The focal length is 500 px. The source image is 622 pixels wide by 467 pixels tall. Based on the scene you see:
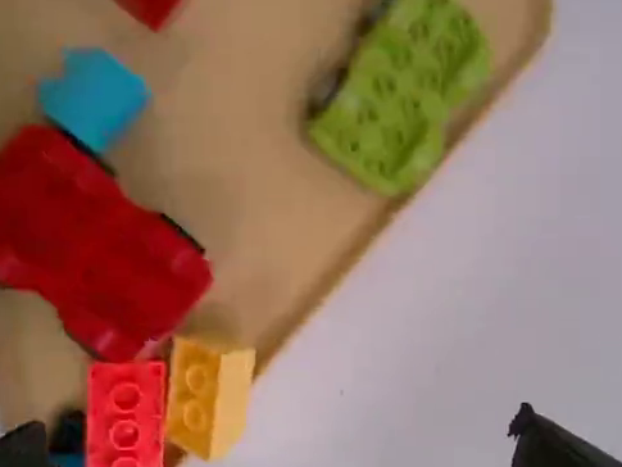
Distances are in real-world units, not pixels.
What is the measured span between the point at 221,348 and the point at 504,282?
17.4cm

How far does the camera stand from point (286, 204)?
24.8 centimetres

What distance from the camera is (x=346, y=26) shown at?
25.5 centimetres

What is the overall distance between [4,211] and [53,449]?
0.108 m

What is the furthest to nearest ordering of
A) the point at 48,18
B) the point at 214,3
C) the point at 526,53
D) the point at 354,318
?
the point at 526,53 → the point at 354,318 → the point at 214,3 → the point at 48,18

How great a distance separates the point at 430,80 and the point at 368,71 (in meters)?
0.031

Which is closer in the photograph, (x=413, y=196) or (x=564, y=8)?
(x=413, y=196)

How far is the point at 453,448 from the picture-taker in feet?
0.947

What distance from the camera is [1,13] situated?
20.3 centimetres

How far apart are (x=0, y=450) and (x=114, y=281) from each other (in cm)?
12.8

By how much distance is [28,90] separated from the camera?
0.207 m

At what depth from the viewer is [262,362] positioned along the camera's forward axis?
245 mm

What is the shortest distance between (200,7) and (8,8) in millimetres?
80

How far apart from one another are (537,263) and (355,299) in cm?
11.9

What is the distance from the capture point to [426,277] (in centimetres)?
27.9

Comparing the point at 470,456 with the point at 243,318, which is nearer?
the point at 243,318

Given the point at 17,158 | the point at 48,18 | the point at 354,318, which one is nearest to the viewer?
the point at 17,158

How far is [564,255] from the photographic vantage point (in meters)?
0.310

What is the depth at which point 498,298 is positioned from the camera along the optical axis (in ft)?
0.969

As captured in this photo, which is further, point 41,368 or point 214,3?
point 214,3

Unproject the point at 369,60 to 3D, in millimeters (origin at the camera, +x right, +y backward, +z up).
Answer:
(27, -237, 79)

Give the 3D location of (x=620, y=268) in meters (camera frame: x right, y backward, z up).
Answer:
(0.196, -0.326, -0.023)

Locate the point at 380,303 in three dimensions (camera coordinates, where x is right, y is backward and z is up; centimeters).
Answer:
(3.7, -26.9, -3.8)
